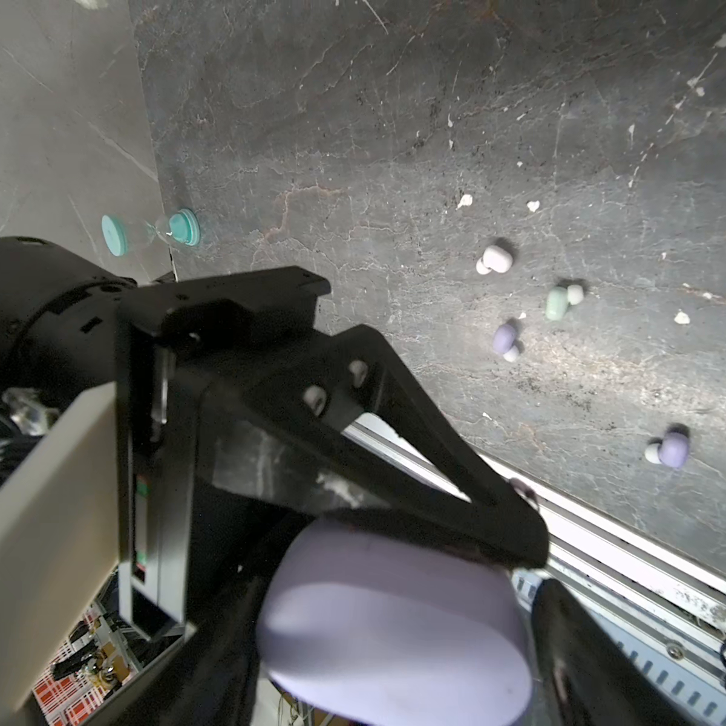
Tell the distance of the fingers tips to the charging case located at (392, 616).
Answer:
roughly 1.6 cm
